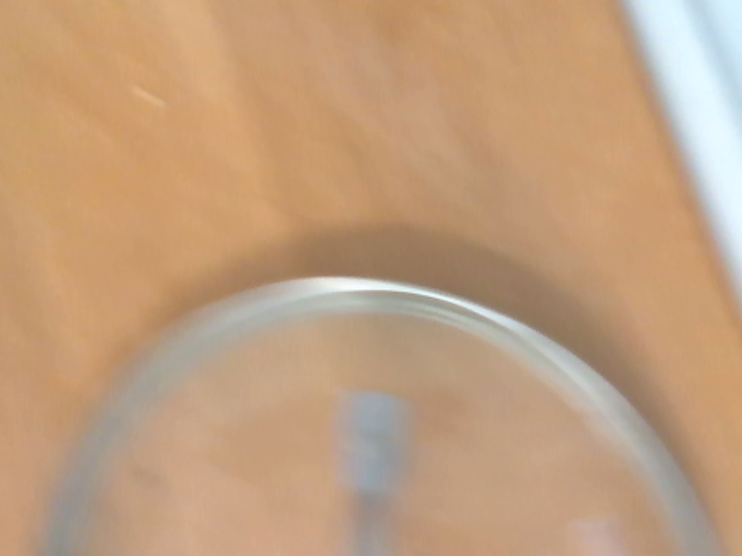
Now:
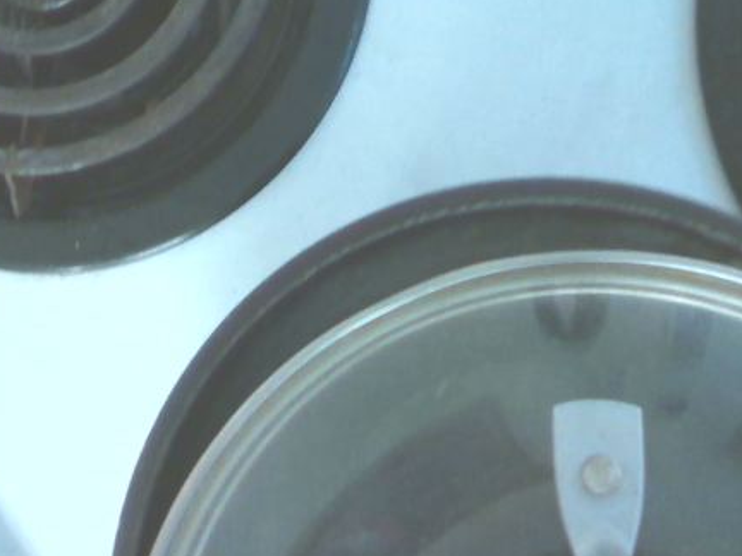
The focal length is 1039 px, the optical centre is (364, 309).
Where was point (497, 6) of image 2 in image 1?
out of view
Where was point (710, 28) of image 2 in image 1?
out of view
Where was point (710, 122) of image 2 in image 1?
out of view
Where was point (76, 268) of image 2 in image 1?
out of view
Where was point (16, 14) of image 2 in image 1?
out of view
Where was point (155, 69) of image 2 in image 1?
out of view
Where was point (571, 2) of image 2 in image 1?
out of view
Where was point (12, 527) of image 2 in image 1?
out of view
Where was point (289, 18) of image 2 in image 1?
out of view
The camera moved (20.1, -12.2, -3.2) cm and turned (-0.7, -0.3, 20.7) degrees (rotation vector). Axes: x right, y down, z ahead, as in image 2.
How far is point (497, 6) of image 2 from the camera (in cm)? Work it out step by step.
In image 1: out of view, so can't triangulate
Depth ≈ 30.0 cm
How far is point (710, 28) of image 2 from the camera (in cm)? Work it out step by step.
In image 1: out of view, so can't triangulate
Depth ≈ 28.9 cm
